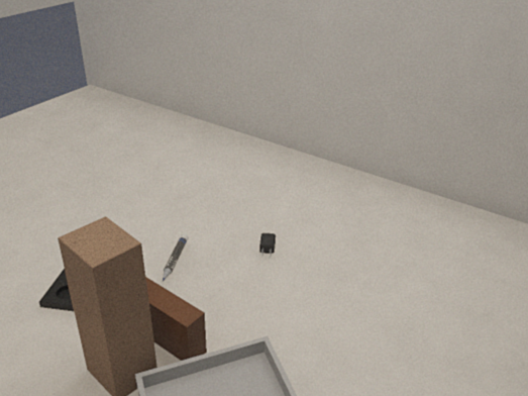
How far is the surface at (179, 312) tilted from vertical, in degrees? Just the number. 90
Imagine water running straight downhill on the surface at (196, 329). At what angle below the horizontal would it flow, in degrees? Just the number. 90
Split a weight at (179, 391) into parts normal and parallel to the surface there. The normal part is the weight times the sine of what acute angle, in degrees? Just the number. 90
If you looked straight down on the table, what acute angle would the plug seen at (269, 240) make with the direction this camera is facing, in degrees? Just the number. 4
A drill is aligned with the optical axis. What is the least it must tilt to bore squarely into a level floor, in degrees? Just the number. 57
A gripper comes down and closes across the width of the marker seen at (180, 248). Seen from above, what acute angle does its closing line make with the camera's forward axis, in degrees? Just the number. 80
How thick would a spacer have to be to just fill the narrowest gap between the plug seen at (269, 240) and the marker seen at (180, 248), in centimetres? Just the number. 11.7
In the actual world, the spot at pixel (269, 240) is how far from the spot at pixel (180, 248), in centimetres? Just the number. 13.9
